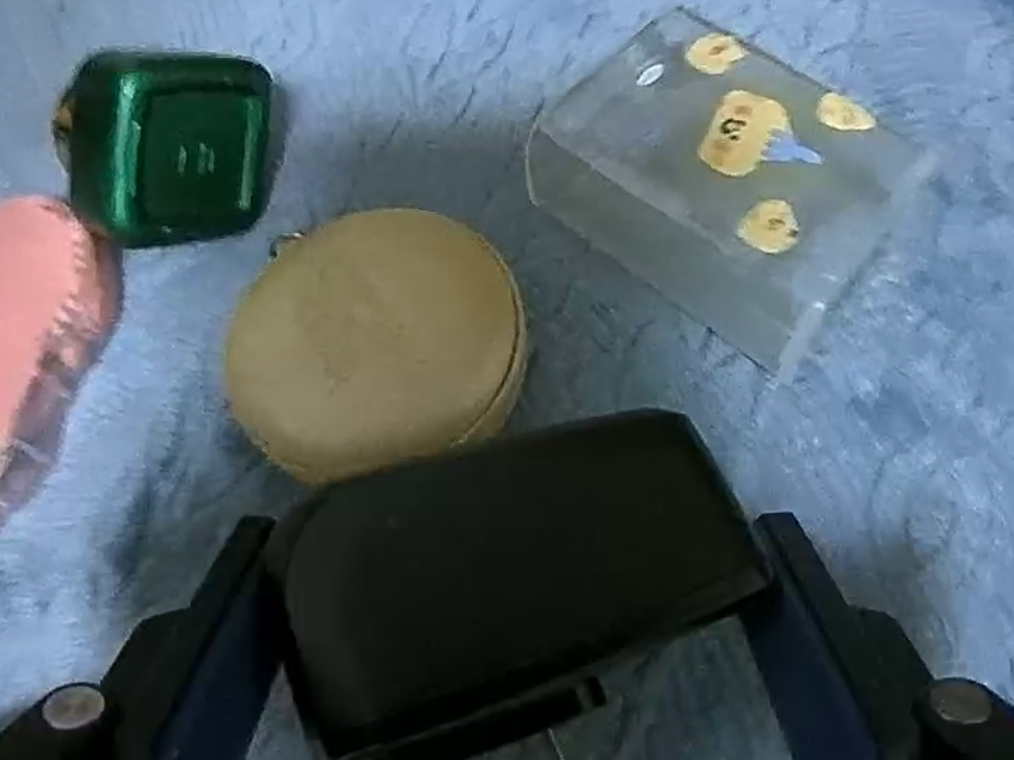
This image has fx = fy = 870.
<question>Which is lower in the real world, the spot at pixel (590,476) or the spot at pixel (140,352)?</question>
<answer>spot at pixel (140,352)</answer>
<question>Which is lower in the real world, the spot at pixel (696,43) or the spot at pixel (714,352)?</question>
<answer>spot at pixel (714,352)</answer>
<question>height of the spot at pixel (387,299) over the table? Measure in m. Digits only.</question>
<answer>0.015</answer>
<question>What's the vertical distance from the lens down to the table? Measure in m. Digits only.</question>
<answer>0.139</answer>
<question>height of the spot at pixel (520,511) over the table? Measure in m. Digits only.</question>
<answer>0.044</answer>
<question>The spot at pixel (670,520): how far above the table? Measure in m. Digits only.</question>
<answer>0.043</answer>
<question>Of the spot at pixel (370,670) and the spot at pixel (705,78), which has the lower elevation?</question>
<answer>spot at pixel (705,78)</answer>
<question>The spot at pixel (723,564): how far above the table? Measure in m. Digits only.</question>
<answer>0.041</answer>
